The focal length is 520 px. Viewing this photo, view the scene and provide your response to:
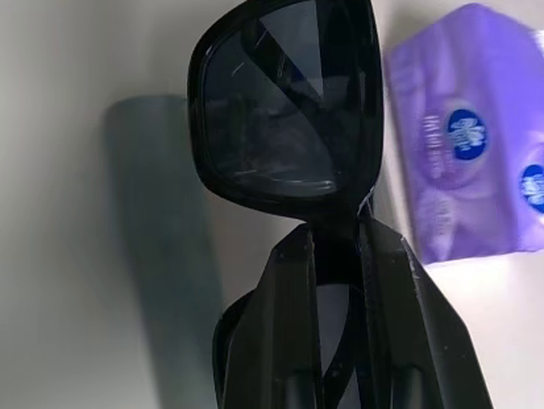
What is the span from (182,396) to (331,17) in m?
0.13

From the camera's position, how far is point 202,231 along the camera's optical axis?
0.654 feet

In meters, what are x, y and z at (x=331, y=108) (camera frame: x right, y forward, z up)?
(0.014, 0.125, 0.023)

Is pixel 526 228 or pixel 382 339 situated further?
pixel 526 228

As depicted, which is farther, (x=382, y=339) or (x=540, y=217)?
(x=540, y=217)

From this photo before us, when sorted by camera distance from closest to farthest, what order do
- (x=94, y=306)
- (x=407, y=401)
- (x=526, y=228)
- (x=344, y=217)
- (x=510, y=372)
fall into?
(x=407, y=401), (x=344, y=217), (x=94, y=306), (x=526, y=228), (x=510, y=372)

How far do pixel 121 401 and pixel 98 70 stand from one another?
0.11 metres

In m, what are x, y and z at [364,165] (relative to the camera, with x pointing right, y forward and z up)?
(0.022, 0.120, 0.009)

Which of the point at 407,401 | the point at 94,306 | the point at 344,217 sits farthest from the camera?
the point at 94,306

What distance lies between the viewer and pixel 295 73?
0.425 feet

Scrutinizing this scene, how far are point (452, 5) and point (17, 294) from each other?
312 millimetres

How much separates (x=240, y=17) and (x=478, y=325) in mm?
231

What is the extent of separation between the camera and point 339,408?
0.11 m

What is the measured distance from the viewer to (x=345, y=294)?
0.12 meters

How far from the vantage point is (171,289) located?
0.19m

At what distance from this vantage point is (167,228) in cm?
19.1

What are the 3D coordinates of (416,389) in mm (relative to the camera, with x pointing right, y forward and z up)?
(22, 78, -28)

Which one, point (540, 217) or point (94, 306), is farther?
point (540, 217)

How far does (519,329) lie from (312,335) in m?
0.27

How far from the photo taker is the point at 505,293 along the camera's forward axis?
1.025ft

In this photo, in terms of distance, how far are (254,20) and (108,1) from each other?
0.09m

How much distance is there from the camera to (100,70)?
0.19 m

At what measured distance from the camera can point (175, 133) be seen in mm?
201
